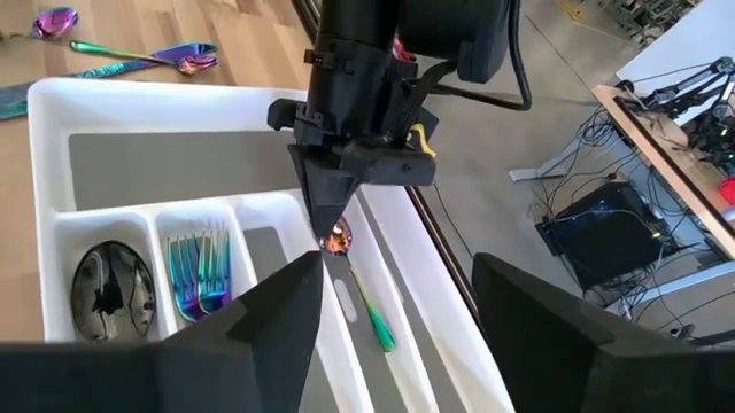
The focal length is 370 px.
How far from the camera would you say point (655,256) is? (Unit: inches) About 76.1 inches.
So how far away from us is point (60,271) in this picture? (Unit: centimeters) About 23.7 centimeters.
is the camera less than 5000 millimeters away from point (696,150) Yes.
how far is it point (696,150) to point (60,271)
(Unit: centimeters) About 290.4 centimeters.
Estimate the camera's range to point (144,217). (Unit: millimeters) About 271 millimeters.
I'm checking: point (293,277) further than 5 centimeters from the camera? Yes.
